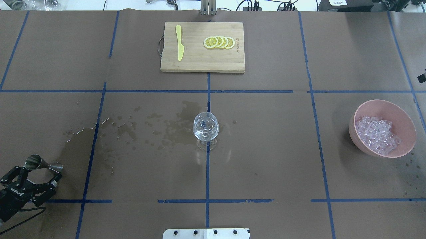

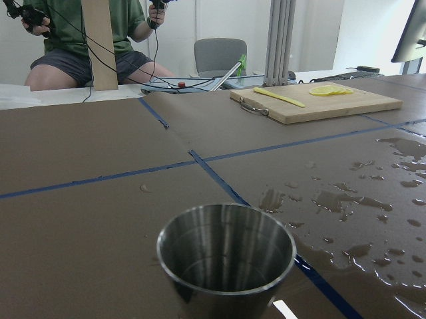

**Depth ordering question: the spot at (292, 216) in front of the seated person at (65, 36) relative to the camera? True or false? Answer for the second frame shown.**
true

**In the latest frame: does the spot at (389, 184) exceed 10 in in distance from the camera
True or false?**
true

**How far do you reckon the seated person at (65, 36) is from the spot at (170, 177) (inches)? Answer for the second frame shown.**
~55.8 in

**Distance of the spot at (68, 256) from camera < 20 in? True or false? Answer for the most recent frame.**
true

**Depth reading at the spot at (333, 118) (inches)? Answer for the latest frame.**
The depth is 25.0 in.

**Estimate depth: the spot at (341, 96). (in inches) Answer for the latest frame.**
The depth is 28.9 in.

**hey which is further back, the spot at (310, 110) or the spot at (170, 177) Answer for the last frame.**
The spot at (310, 110), it's more distant.

